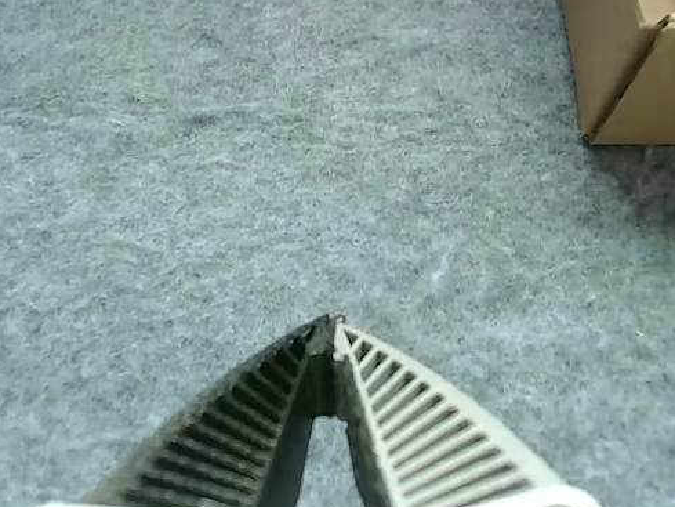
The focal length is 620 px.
Given 40 cm, is the point at column 53, row 243 nearer the camera than that?
Answer:
Yes.
What distance separates the point at column 363, row 419 from the camera? A rough figure will do.
Answer:
The depth is 10 cm.
Tell me how far into the scene the box near column 646, row 72 sits, measured from the camera. A rough figure will do.
Answer:
About 15 cm.
Say how much deeper the point at column 530, row 28 sits than the point at column 537, row 265. A rough figure will do.
Answer:
Just about 3 cm.
Work out how far the point at column 550, row 405 is from the camera's viewpoint. A rough figure will do.
Answer:
It's 16 cm away.
